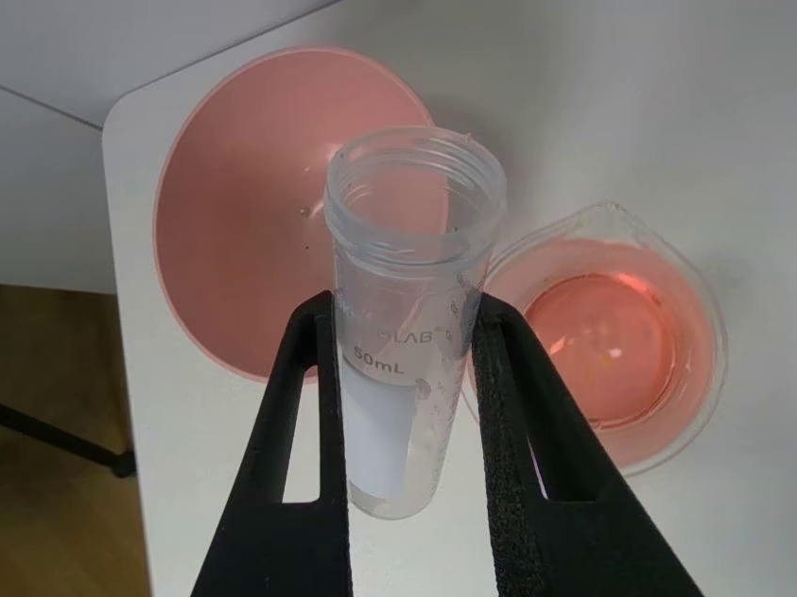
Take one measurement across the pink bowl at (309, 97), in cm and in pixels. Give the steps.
Actual size ≈ 14.5 cm
Edges: (183, 327), (351, 53)
Apparent size = √((351 - 183)² + (327 - 53)²) = 321 px
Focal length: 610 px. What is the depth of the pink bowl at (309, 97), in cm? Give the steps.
Depth = focal length × actual size / apparent size = 610 × 14.5 / 321 = 27.6 cm
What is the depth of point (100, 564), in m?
1.41
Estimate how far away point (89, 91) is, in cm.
38.5
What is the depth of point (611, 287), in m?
0.29
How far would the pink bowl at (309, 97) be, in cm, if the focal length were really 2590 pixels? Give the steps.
Depth = focal length × actual size / apparent size = 2590 × 14.5 / 321 = 117.0 cm
